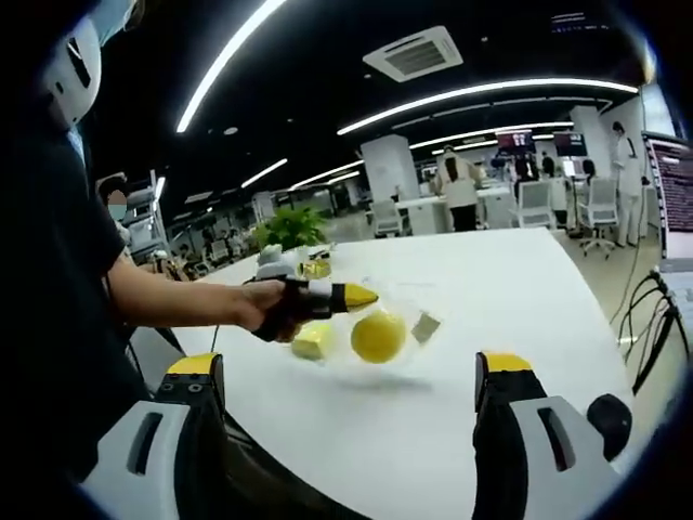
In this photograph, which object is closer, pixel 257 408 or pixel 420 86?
pixel 257 408

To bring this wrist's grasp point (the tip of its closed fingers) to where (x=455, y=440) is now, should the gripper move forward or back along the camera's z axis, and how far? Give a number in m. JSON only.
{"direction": "forward", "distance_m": 0.052}

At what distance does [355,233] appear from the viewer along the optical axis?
5.180 metres

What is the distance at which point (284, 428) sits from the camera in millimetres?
257

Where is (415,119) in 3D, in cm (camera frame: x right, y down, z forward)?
(152.6, -313.0, 441.2)

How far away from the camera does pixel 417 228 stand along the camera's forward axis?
323.2cm

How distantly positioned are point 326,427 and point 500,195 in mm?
3107

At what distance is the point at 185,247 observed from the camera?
173.90 inches

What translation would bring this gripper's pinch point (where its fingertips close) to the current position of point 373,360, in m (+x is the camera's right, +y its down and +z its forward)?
(0.022, 0.086, 0.162)

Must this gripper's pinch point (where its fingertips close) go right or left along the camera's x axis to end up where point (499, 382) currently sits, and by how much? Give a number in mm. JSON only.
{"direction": "right", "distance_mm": 48}

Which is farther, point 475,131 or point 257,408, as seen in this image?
point 475,131

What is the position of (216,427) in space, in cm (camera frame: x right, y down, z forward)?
(-4.9, 6.3, 5.6)

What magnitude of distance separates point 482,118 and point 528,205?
399.2cm

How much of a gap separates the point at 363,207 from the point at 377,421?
557.7 centimetres

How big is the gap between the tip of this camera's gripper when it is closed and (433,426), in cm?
20.0

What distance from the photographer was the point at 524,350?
265 millimetres

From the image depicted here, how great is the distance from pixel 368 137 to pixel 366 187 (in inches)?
52.01

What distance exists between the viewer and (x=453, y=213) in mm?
2547

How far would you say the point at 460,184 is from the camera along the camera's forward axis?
2357mm

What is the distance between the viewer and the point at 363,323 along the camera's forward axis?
0.298 m

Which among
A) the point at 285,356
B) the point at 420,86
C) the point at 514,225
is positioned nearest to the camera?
the point at 285,356

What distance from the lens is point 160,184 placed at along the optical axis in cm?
336.1

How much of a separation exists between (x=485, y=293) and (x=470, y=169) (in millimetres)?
2368

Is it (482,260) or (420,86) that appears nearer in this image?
(482,260)

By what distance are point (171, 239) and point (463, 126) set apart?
7671 mm

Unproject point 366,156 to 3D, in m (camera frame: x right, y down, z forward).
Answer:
(0.453, -2.509, 5.359)

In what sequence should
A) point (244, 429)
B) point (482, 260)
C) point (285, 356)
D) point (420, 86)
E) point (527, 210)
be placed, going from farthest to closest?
point (420, 86)
point (527, 210)
point (482, 260)
point (285, 356)
point (244, 429)
